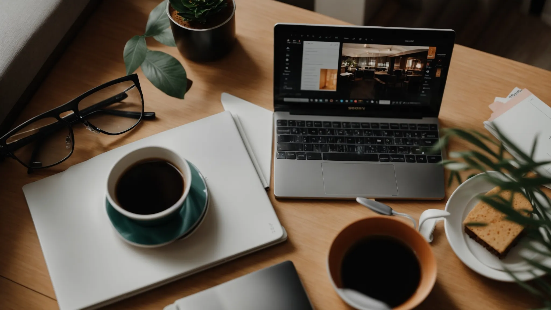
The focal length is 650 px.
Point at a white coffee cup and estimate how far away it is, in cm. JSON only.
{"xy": [136, 159], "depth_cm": 89.1}
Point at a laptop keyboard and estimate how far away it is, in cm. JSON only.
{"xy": [355, 141], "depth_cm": 98.8}
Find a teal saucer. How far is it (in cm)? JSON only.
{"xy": [170, 226], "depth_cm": 88.8}
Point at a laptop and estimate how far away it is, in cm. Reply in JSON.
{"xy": [359, 111], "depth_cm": 100.7}
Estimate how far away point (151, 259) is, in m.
0.883
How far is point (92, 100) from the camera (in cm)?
101.5
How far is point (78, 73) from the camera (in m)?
1.088
